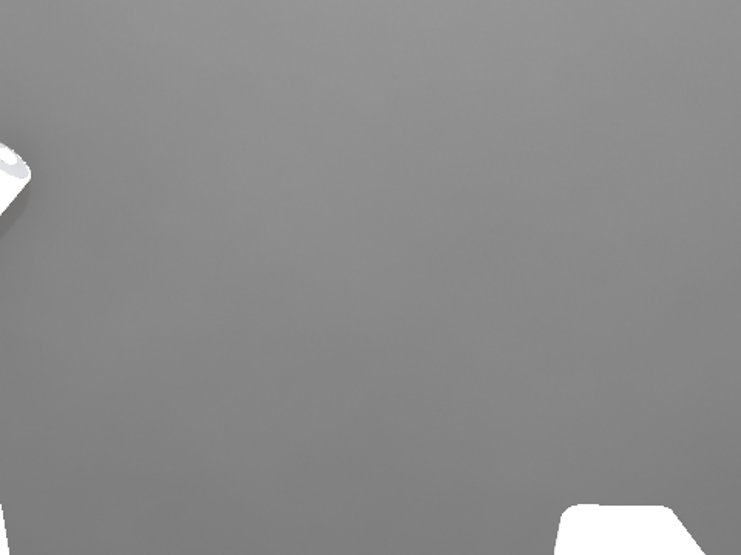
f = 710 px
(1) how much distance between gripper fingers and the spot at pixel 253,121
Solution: around 4.0 inches
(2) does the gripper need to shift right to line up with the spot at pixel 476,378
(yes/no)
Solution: yes
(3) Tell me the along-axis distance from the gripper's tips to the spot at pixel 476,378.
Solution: around 3.5 inches
